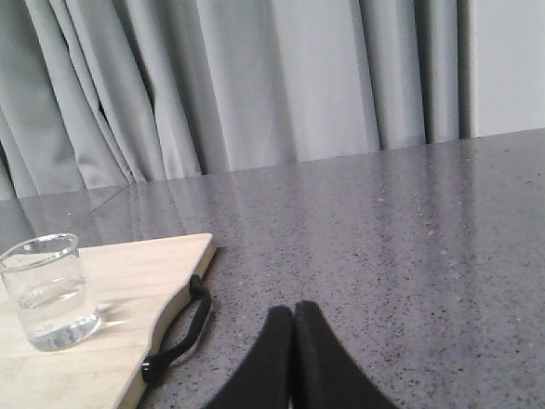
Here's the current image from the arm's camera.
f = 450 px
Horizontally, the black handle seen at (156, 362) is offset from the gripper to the left.
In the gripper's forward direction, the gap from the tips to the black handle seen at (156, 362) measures twelve centimetres.
